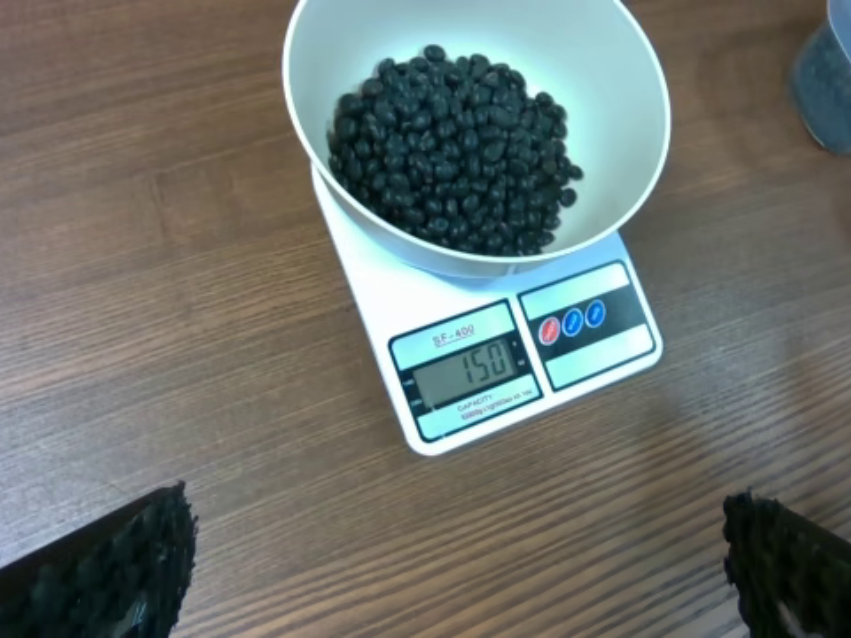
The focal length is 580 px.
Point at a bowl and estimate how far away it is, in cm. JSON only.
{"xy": [575, 45], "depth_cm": 29.6}
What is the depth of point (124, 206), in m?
0.301
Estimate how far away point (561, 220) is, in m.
0.298
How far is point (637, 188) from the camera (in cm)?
25.2
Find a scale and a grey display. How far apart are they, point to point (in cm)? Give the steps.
Scale: pixel (509, 344), depth ≈ 30.0 cm
Grey display: pixel (481, 365), depth ≈ 29.5 cm
Gap across the image ≈ 1.8 cm
Depth gap = 30.0 − 29.5 = 0.5 cm
Straight-line distance = √(gap across the image² + depth gap²) = √(1.8² + 0.5²) = 1.9 cm
